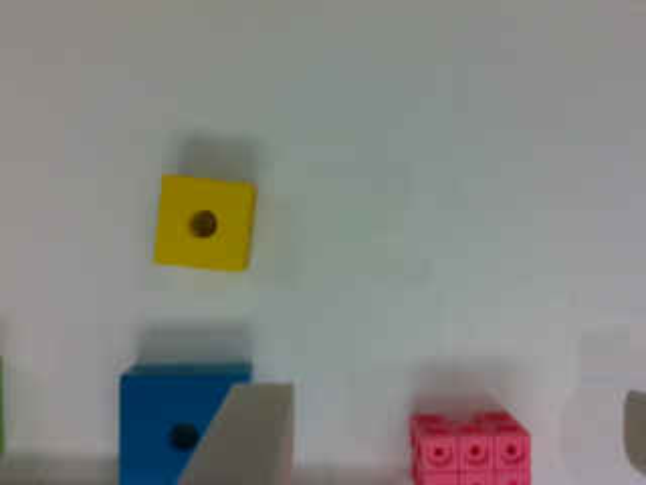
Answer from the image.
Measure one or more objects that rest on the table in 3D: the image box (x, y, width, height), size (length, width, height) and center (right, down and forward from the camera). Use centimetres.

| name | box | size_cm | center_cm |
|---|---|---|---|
| pink plastic cube block | [416, 424, 42, 51] | [2.1, 2.1, 3.8] | [6.2, 11.3, 35.5] |
| yellow block | [153, 174, 103, 97] | [5.2, 4.9, 3.0] | [-6.5, -1.0, 35.5] |
| pink plastic cube block | [474, 410, 43, 14] | [2.1, 0.4, 1.6] | [9.9, 10.2, 36.6] |

